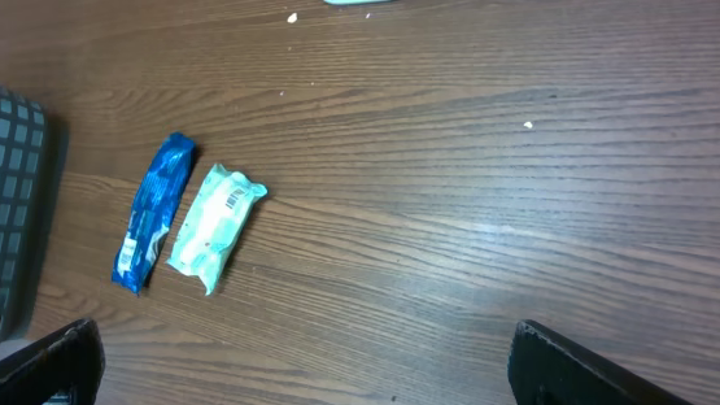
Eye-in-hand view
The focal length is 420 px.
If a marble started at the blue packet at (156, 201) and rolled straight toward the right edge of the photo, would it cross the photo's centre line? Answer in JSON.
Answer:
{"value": "yes"}
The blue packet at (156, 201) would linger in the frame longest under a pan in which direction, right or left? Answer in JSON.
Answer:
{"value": "left"}
